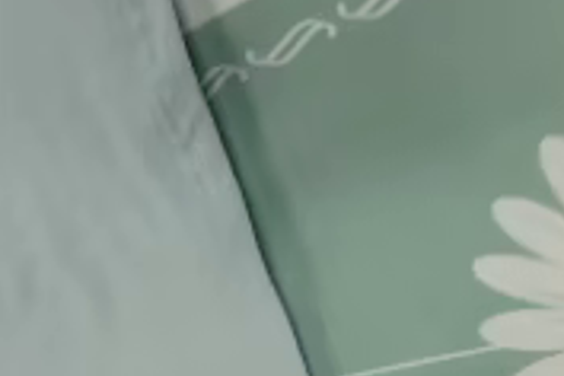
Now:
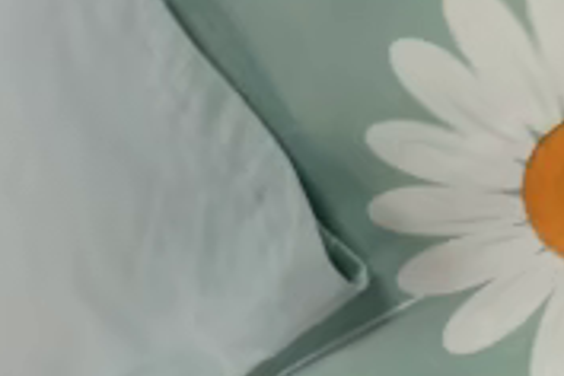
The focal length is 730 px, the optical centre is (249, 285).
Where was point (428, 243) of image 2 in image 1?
[521, 306]
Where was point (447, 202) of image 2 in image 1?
[550, 278]
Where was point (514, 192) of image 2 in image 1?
out of view
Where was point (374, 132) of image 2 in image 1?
[501, 203]
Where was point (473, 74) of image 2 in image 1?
out of view
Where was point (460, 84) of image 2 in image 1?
out of view
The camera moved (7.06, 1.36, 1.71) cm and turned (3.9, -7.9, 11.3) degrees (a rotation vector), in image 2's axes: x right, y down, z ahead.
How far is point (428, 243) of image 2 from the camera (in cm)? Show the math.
Match in image 1: (521, 306)
Lens distortion: small
Corrected for the turn = (521, 306) rotated by (-3.9, 7.9, -11.3) degrees = (646, 291)
Disparity in x = 646 - 428 = 218 px
Pixels from centre = 646 - 249 = 397 px
Depth = (focal length · move right - pixels from centre · move ahead) / disparity = (730 · 7.06 - 397 · 1.71) / 218 = (5153.8 - 678.87) / 218 = 4474.93 / 218 = 20.5 cm
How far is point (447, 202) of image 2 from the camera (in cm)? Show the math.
Match in image 1: (550, 278)
Lens distortion: small
Corrected for the turn = (550, 278) rotated by (-3.9, 7.9, -11.3) degrees = (672, 255)
Disparity in x = 672 - 447 = 225 px
Pixels from centre = 672 - 249 = 423 px
Depth = (focal length · move right - pixels from centre · move ahead) / disparity = (730 · 7.06 - 423 · 1.71) / 225 = (5153.8 - 723.33) / 225 = 4430.47 / 225 = 19.7 cm
